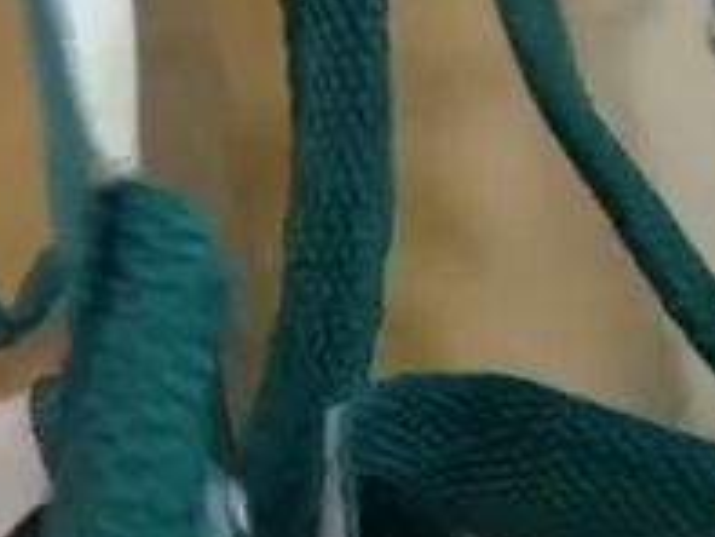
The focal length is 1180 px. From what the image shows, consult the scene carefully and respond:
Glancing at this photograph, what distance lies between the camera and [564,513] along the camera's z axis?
10.2cm

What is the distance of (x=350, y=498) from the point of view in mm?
88

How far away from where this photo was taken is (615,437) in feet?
0.328

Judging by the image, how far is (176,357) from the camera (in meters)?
0.077

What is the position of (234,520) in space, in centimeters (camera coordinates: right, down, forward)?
(-0.9, 1.7, 8.1)

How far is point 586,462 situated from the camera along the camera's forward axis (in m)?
0.100

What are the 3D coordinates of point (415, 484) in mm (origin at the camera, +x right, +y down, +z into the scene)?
(4, 18, 99)

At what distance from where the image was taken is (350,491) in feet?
0.291

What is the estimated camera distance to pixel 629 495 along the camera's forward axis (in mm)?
101

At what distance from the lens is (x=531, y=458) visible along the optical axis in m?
0.099

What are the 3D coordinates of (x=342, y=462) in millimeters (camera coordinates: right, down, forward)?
(-1, 14, 87)

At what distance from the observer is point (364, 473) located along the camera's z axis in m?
0.099
